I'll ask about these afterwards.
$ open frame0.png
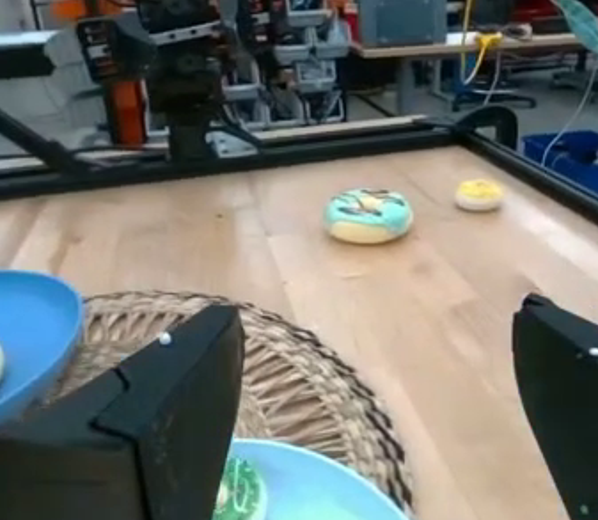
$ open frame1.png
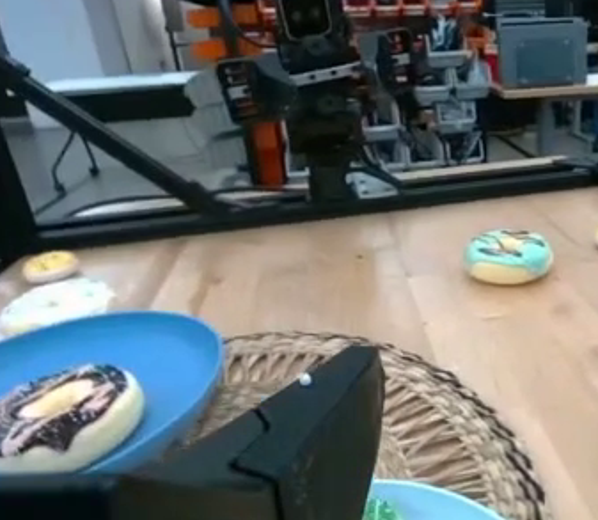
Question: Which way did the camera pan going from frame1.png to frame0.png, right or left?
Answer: right

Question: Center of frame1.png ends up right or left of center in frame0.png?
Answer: left

